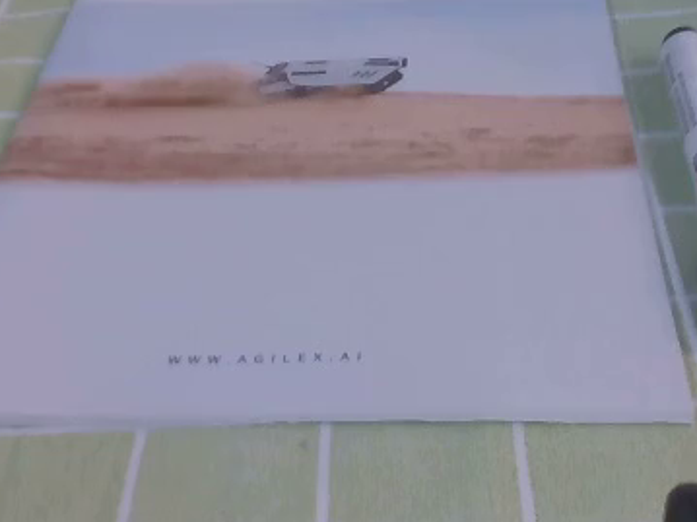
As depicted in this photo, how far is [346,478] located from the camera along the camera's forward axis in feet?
0.94

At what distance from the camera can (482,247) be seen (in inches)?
13.78

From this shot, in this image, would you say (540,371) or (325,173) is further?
(325,173)

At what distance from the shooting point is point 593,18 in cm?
44.9

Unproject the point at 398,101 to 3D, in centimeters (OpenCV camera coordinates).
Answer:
(1.8, -5.6, 41.6)

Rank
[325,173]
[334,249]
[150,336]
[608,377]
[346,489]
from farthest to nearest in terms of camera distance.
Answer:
1. [325,173]
2. [334,249]
3. [150,336]
4. [608,377]
5. [346,489]

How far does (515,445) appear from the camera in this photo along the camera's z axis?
0.29 metres

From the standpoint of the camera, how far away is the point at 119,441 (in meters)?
0.30

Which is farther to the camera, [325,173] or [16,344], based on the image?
[325,173]

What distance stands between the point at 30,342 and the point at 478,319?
0.13 meters

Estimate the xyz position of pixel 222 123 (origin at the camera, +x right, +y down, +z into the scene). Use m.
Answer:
(-0.045, -0.049, 0.416)

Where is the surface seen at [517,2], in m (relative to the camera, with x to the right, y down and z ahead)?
(0.065, -0.099, 0.464)

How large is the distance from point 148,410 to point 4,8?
25.9 centimetres

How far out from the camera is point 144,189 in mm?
388

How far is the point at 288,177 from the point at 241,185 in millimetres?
15

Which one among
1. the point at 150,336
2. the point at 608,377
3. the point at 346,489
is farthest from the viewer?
the point at 150,336

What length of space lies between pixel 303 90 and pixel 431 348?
14.4 centimetres

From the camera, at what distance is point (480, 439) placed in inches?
11.52

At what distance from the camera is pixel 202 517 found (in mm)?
280

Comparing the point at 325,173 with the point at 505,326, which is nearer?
the point at 505,326

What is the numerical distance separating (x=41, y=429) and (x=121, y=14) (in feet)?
0.76

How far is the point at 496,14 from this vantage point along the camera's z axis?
1.505 feet

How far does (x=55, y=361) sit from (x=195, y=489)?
0.218 ft
